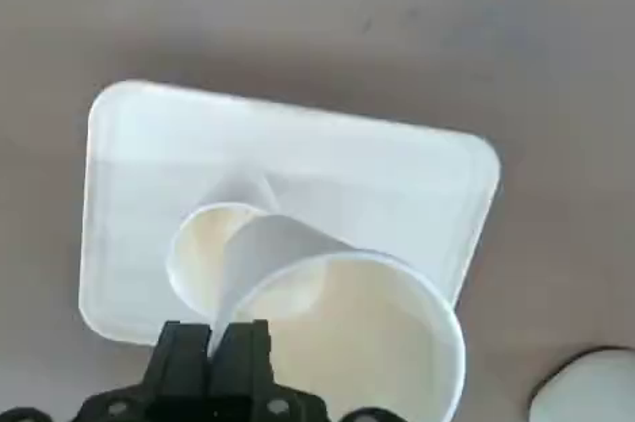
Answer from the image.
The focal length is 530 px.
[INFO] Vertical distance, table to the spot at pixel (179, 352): 0.273 m
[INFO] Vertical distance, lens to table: 0.377 m
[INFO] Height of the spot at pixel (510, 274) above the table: 0.000 m
